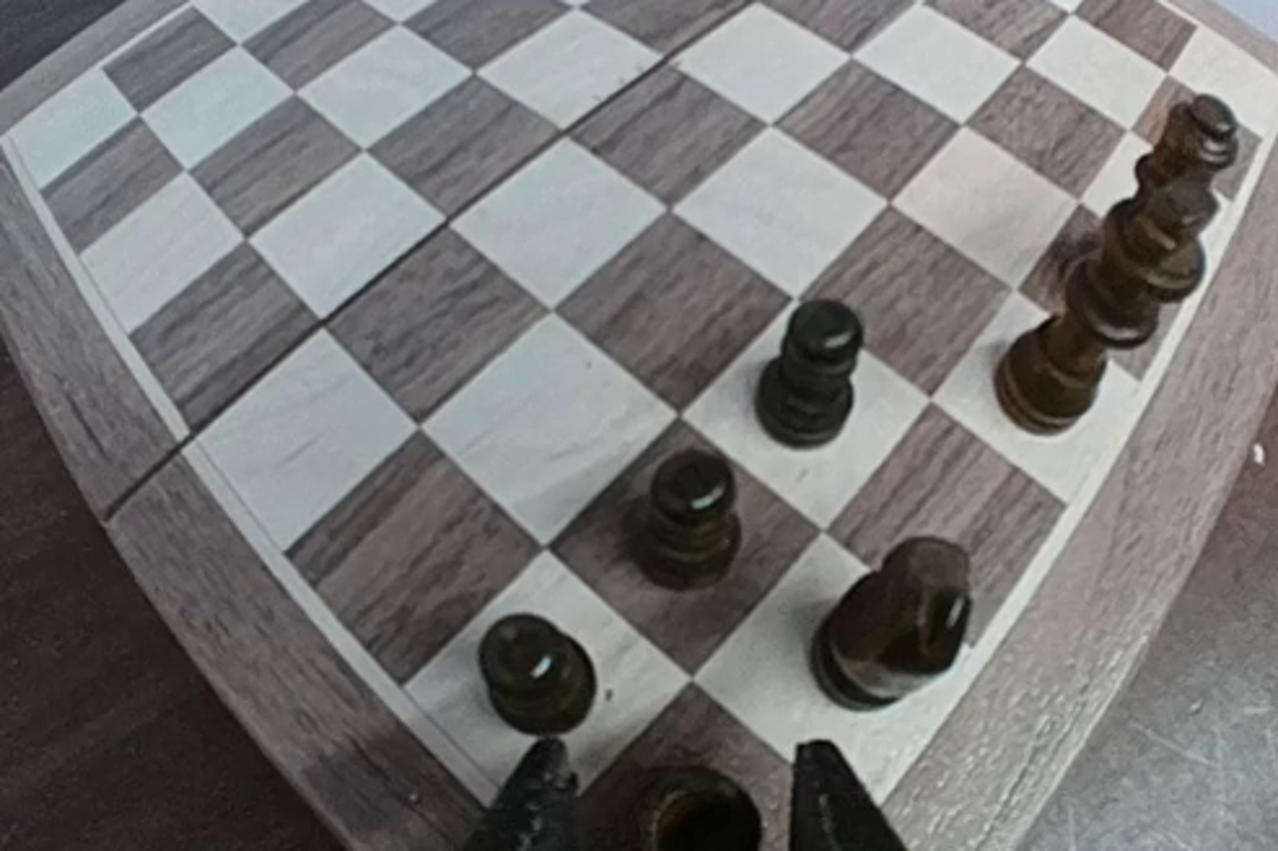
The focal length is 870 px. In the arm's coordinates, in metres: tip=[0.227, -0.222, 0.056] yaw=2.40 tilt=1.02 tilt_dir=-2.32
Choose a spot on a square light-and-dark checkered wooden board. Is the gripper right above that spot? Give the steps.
Square light-and-dark checkered wooden board: at (576, 198)
Going straight down, the gripper lands at: (684, 789)
Error right in the image: about -0.022 m
Error up in the image: about 0.104 m
Image right, in the arm's axes = (cos(yaw), sin(yaw)) = (cos(2.40), sin(2.40)) = (-0.737, 0.675)
Image up, in the arm's axes = (-sin(yaw), cos(yaw)) = (-0.675, -0.737)
Move = error right * image right + error up * image up = -0.022 * (-0.737, 0.675) + 0.104 * (-0.675, -0.737) = (-0.054, -0.091) m
New position = tip + move = (0.227, -0.222) + (-0.054, -0.091) = (0.173, -0.313) m
Length of the move = sqrt((-0.054)^2 + (-0.091)^2) = 0.106 m
Lined up (within 0.02 m)? 0.106 >= 0.02, so no
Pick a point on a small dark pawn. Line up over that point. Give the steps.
Small dark pawn: at (537, 670)
Going straight down, the gripper lands at: (684, 789)
Error right in the image: about -0.018 m
Error up in the image: about 0.012 m
Image right, in the arm's axes = (cos(yaw), sin(yaw)) = (cos(2.40), sin(2.40)) = (-0.737, 0.675)
Image up, in the arm's axes = (-sin(yaw), cos(yaw)) = (-0.675, -0.737)
Move = error right * image right + error up * image up = -0.018 * (-0.737, 0.675) + 0.012 * (-0.675, -0.737) = (0.005, -0.021) m
New position = tip + move = (0.227, -0.222) + (0.005, -0.021) = (0.232, -0.243) m
Length of the move = sqrt(0.005^2 + (-0.021)^2) = 0.022 m
Lined up to begin with (within 0.02 m)? 0.022 >= 0.02, so no
